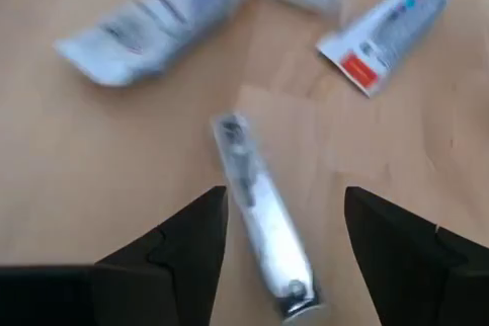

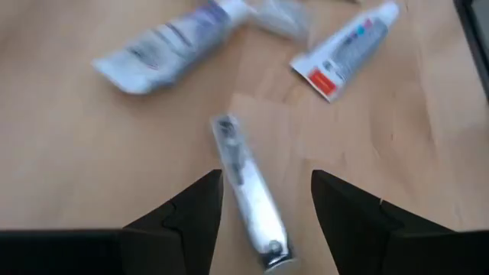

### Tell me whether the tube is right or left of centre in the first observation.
left

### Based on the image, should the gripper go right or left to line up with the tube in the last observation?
left

